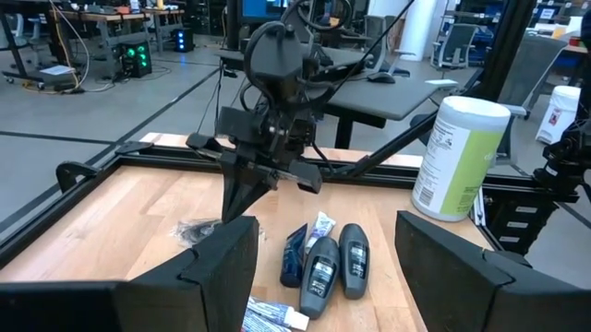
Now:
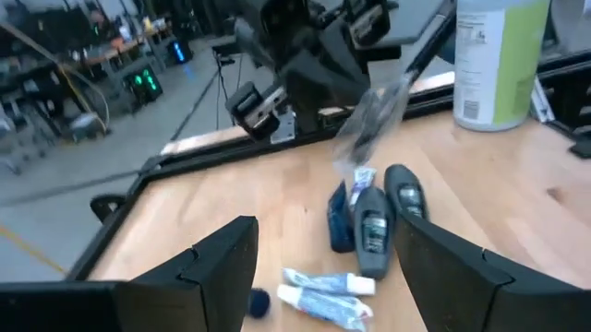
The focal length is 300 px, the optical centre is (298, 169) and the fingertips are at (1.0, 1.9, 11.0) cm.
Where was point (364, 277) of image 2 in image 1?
[301, 313]
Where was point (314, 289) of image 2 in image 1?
[256, 312]
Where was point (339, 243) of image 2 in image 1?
[287, 278]
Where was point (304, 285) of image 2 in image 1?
[248, 306]
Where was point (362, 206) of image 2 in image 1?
[316, 251]
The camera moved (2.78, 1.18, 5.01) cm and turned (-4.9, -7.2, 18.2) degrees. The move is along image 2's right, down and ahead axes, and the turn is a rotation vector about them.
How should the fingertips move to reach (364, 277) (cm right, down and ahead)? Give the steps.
Same point in image 1: (301, 313)
Lens distortion: small
With the camera's turn undone = (301, 313) rotated by (4.9, 7.2, -18.2) degrees = (378, 271)
Parallax in x = 378 − 364 = 14 px
Pixels from centre = 378 − 298 = 80 px
Depth = (focal length × move right − pixels from centre × move ahead) / parallax = (300 × 2.78 − 80 × 5.01) / 14 = (834 − 400.8) / 14 = 433.2 / 14 = 30.9 cm
Right of the camera = (x − centre x) × depth / focal length = (364 − 298) × 30.9 / 300 = 6.8 cm
Down from the camera = (y − centre y) × depth / focal length = (277 − 169) × 30.9 / 300 = 11.1 cm
Offset = (right, down, depth) − fingertips = (6.8, 11.1, 30.9) − (1.0, 1.9, 11.0) = (5.8, 9.2, 19.9) cm
Between the fingers? no
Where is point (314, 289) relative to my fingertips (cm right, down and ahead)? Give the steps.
Same point in image 1: (256, 312)
Lens distortion: small
With the camera's turn undone = (256, 312) rotated by (4.9, 7.2, -18.2) degrees = (335, 282)
Parallax in x = 335 − 314 = 21 px
Pixels from centre = 335 − 298 = 37 px
Depth = (focal length × move right − pixels from centre × move ahead) / parallax = (300 × 2.78 − 37 × 5.01) / 21 = (834 − 185.37) / 21 = 648.63 / 21 = 30.9 cm
Right of the camera = (x − centre x) × depth / focal length = (314 − 298) × 30.9 / 300 = 1.6 cm
Down from the camera = (y − centre y) × depth / focal length = (289 − 169) × 30.9 / 300 = 12.4 cm
Offset = (right, down, depth) − fingertips = (1.6, 12.4, 30.9) − (1.0, 1.9, 11.0) = (0.6, 10.5, 19.9) cm
Between the fingers? no
